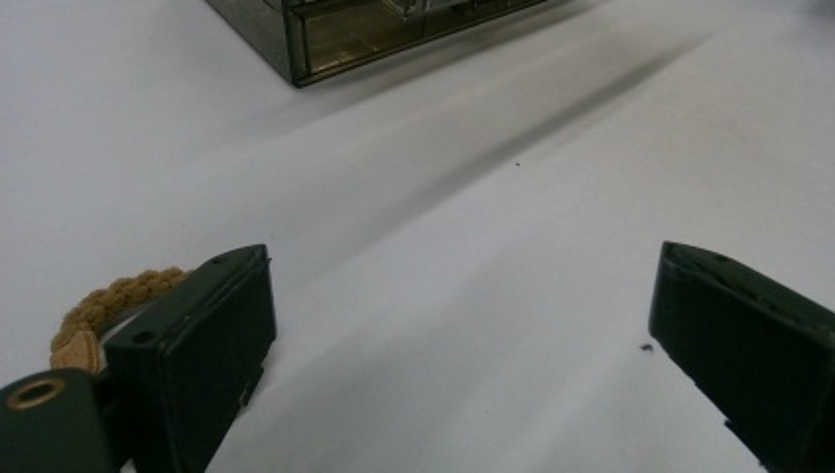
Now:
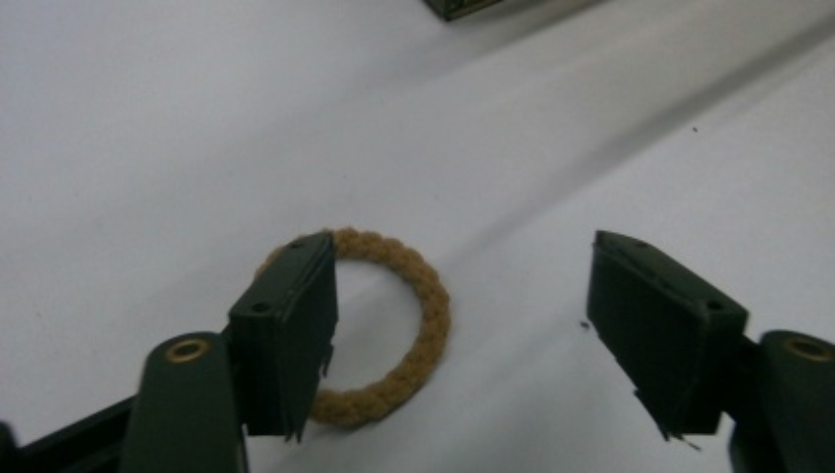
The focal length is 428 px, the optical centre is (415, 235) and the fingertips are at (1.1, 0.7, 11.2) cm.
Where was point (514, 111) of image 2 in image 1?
[355, 158]
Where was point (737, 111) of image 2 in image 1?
[554, 148]
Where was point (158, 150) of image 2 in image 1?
out of view
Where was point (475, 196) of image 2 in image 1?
[311, 232]
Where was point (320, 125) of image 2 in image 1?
[162, 180]
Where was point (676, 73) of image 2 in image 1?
[502, 120]
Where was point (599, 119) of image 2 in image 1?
[432, 160]
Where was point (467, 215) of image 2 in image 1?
[302, 250]
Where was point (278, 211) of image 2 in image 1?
[105, 259]
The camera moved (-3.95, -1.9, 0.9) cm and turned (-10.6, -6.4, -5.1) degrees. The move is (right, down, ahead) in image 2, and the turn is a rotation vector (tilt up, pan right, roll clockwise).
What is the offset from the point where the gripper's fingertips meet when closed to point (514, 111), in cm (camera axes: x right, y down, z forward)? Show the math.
Match in image 1: (355, 158)
Lens distortion: small
Without the rotation = (355, 158) rotated by (10.6, 6.4, 5.1) degrees = (412, 70)
Disparity in x = 412 - 514 = -102 px
Pixels from centre = 412 - 415 = -3 px
Depth = (focal length * move right - pixels from centre * move ahead) / disparity = (428 * (-3.95) - (-3) * 0.9) / (-102) = (-1690.6 - (-2.7)) / (-102) = -1687.9 / (-102) = 16.5 cm
Right of the camera = (x - centre x) * depth / focal length = (514 - 415) * 16.5 / 428 = 3.8 cm
Down from the camera = (y - centre y) * depth / focal length = (111 - 235) * 16.5 / 428 = -4.8 cm
From the fingertips = (right, down, depth) - fingertips = (3.8, -4.8, 16.5) - (1.1, 0.7, 11.2) = (2.7, -5.5, 5.3) cm
Between the fingers? no
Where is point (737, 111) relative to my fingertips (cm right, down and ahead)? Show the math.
Match in image 1: (554, 148)
Lens distortion: small
Without the rotation = (554, 148) rotated by (10.6, 6.4, 5.1) degrees = (631, 72)
Disparity in x = 631 - 737 = -106 px
Pixels from centre = 631 - 415 = 216 px
Depth = (focal length * move right - pixels from centre * move ahead) / disparity = (428 * (-3.95) - 216 * 0.9) / (-106) = (-1690.6 - 194.4) / (-106) = -1885 / (-106) = 17.8 cm
Right of the camera ≈ 13.6 cm
Down from the camera ≈ -5.2 cm
From the fingertips = (right, down, depth) - fingertips = (13.6, -5.2, 17.8) - (1.1, 0.7, 11.2) = (12.5, -5.9, 6.6) cm
Between the fingers? no
